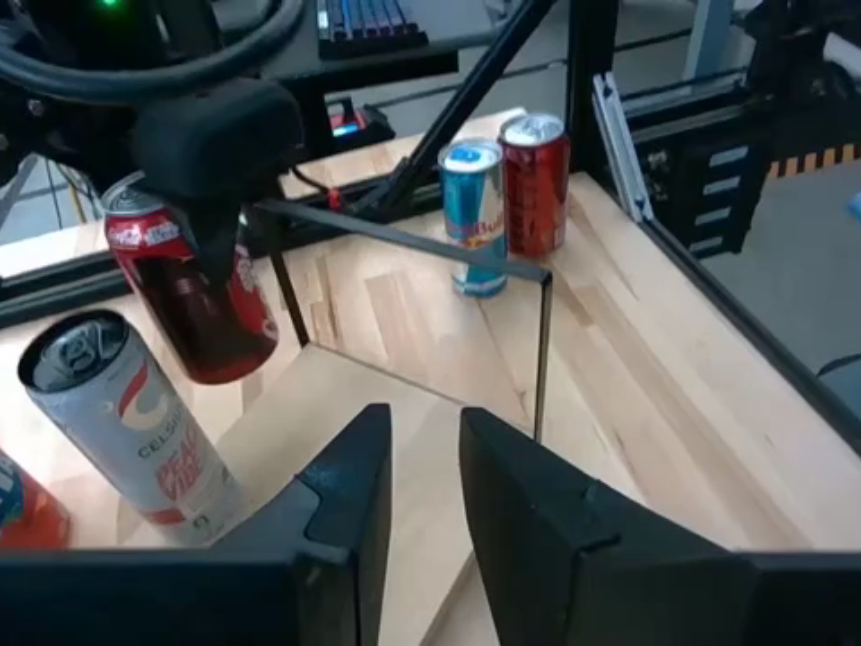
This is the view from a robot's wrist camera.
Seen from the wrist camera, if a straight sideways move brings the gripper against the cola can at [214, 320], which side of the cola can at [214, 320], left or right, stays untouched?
Left.
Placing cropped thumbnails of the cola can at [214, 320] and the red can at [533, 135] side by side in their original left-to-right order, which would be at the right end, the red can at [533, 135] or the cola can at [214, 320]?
The red can.
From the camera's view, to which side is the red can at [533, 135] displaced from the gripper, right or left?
Right.
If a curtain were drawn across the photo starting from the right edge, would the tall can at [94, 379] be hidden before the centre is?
No.
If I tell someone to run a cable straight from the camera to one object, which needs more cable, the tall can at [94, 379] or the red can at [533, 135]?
The red can.
